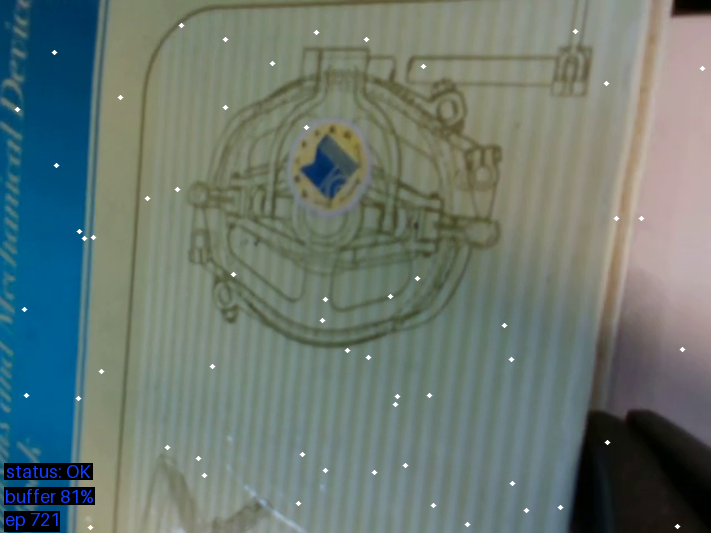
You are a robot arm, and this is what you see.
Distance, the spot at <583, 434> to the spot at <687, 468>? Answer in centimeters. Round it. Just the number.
2

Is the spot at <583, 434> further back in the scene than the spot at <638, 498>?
Yep

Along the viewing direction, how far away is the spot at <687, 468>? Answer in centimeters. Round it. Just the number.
9

